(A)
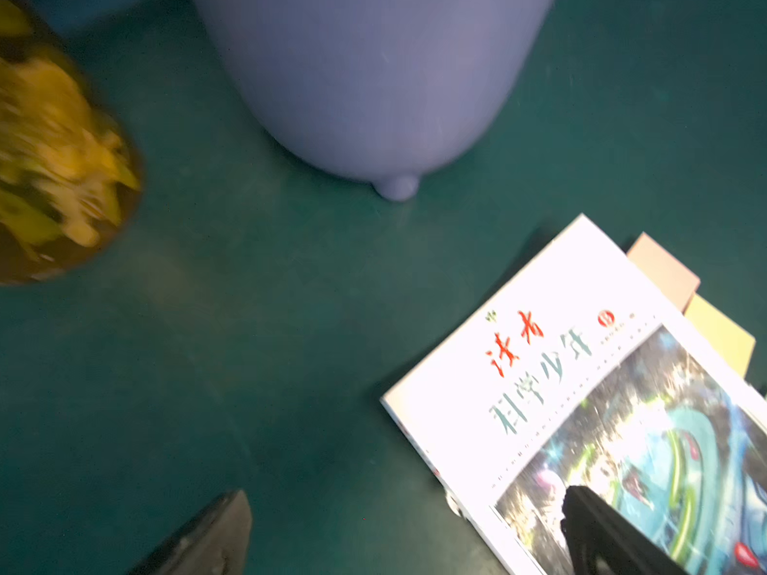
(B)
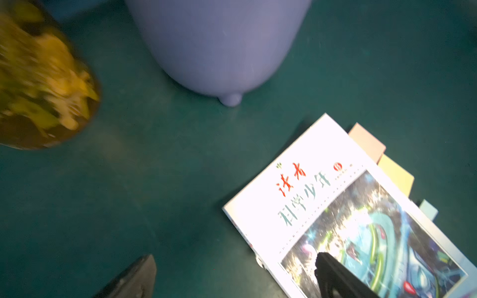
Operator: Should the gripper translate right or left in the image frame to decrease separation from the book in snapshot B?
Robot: right
